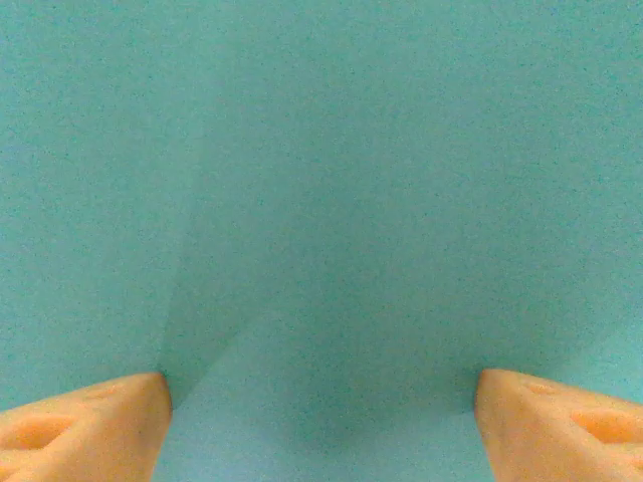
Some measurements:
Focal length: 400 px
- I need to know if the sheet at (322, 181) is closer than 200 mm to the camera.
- Yes
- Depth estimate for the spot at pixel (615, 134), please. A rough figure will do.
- Approximately 73 mm
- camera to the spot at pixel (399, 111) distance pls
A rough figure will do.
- Approximately 72 mm
